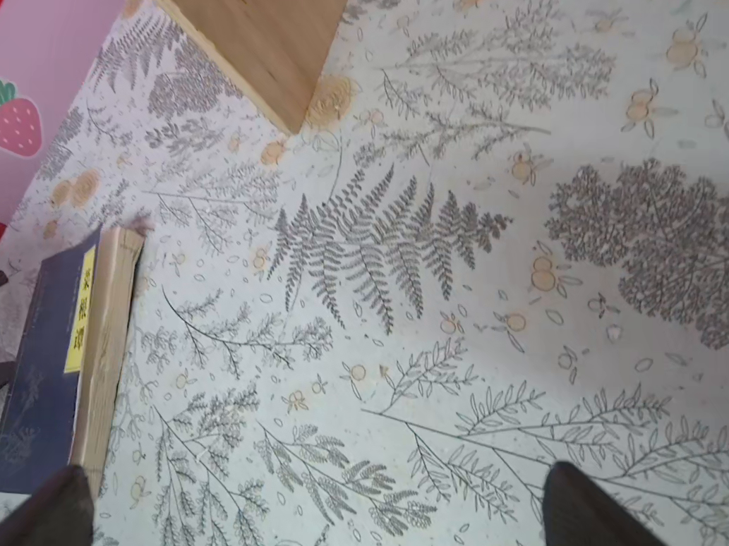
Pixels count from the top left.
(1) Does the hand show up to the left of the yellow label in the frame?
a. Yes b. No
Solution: b
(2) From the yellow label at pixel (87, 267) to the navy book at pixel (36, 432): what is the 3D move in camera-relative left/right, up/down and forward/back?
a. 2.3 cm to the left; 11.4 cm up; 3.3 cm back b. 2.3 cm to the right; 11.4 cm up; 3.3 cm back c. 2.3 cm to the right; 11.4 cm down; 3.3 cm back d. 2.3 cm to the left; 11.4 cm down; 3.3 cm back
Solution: d
